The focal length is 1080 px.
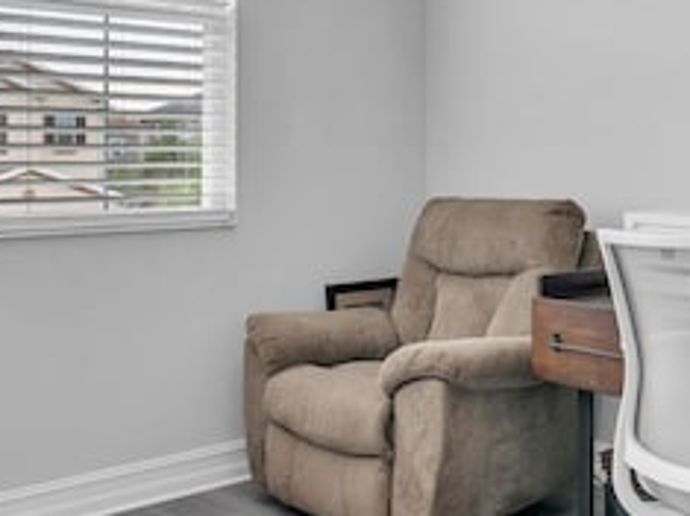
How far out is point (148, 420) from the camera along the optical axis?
3687 millimetres

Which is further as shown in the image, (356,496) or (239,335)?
(239,335)

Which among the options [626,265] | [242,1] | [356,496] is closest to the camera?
[626,265]

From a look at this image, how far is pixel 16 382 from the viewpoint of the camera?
11.2ft

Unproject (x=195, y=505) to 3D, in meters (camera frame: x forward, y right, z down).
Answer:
(3.65, -0.48, 0.80)

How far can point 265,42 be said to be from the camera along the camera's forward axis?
3.87 metres

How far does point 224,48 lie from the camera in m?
3.81

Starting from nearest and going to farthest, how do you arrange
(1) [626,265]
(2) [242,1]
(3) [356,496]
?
1. (1) [626,265]
2. (3) [356,496]
3. (2) [242,1]

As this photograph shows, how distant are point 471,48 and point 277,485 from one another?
1793 mm

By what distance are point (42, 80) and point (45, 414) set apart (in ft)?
3.40

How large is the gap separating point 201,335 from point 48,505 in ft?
2.37

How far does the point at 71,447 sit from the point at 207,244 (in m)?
0.79

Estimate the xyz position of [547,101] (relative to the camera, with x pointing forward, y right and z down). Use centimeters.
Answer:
(383, 74, -57)

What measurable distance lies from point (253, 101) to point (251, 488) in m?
1.35

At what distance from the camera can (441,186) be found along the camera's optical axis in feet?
14.1

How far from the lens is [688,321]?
6.75ft

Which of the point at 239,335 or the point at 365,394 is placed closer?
the point at 365,394

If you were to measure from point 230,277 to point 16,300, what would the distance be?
2.51ft

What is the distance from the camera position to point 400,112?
4.30 m

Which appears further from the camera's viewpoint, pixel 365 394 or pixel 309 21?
pixel 309 21

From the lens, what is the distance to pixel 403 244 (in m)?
4.35

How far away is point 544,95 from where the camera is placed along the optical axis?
12.6 feet

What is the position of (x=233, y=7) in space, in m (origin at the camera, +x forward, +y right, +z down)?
(3.78, -0.39, -0.89)
